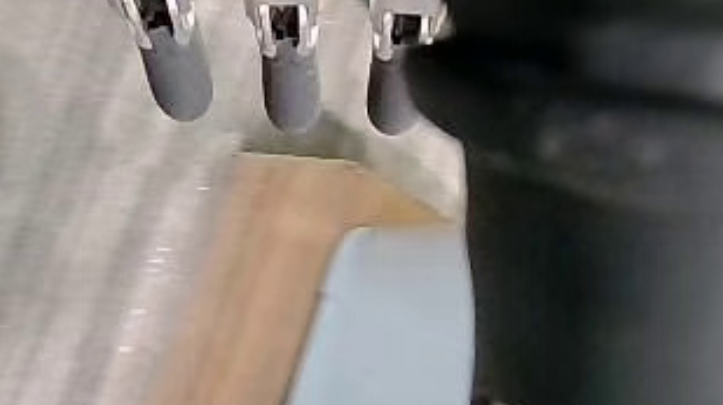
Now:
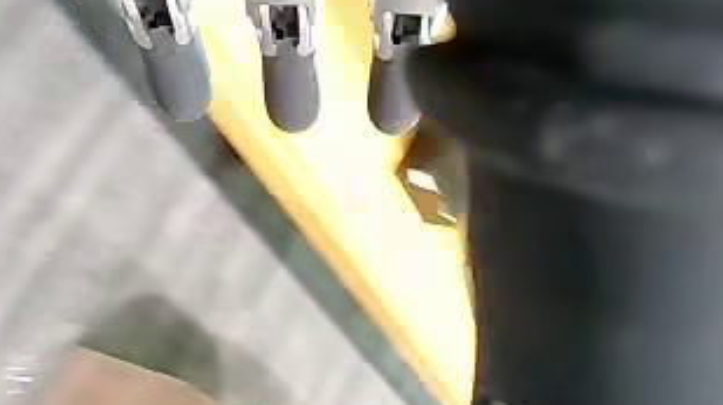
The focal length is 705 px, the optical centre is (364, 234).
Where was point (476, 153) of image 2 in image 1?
on the gripper
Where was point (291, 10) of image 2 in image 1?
on the gripper
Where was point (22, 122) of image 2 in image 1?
out of view
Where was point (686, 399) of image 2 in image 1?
on the gripper
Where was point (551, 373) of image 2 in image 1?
on the gripper
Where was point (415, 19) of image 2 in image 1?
on the gripper
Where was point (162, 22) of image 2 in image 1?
on the gripper
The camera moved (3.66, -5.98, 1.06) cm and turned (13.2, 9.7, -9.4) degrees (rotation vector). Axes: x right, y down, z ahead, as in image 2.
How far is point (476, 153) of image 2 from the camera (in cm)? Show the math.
Match in image 1: it moves with the camera, so can't triangulate
Depth by eye ≈ 6.5 cm
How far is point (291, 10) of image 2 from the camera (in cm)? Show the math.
Match in image 1: it moves with the camera, so can't triangulate
Depth by eye ≈ 14.8 cm
